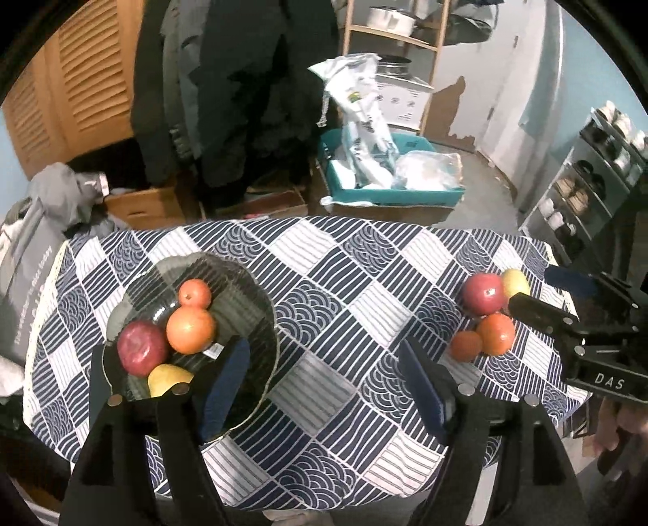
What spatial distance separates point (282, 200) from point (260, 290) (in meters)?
0.526

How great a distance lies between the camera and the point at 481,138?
4.663ft

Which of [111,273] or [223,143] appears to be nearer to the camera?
[111,273]

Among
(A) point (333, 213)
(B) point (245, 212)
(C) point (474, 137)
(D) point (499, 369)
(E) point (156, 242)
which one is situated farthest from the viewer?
(C) point (474, 137)

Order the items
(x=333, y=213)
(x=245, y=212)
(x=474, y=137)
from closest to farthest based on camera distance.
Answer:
(x=333, y=213)
(x=245, y=212)
(x=474, y=137)

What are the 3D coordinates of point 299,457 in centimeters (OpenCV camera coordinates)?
(-2.5, 19.9, 21.4)

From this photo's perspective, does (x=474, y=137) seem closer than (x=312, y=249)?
No

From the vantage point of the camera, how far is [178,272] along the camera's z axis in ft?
1.056

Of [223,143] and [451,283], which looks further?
[223,143]

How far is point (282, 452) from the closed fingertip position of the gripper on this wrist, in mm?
187

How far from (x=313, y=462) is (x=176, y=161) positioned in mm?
643

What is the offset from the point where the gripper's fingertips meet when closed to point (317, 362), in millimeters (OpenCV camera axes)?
(-5, 66, 136)

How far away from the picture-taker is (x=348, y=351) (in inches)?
10.87

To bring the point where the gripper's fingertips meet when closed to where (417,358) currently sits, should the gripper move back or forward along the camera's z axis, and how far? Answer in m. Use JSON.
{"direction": "back", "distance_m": 0.038}

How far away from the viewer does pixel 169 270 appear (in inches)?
12.60

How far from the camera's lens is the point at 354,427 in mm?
227

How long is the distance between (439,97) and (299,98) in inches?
52.69

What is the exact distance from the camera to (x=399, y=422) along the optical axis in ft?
0.783

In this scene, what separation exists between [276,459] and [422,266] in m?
0.345

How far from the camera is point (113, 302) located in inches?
11.60

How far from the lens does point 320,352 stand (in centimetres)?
27.2

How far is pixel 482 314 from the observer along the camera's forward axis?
311mm

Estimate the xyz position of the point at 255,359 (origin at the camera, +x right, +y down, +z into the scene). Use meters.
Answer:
(-0.078, 0.102, 0.271)

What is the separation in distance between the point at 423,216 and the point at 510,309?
0.512 metres

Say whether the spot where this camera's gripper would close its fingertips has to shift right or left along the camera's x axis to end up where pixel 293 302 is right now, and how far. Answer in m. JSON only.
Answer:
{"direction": "left", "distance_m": 0.037}

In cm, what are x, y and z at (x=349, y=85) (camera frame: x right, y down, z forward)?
(5.4, -37.5, 39.3)

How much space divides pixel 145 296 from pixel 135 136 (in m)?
0.424
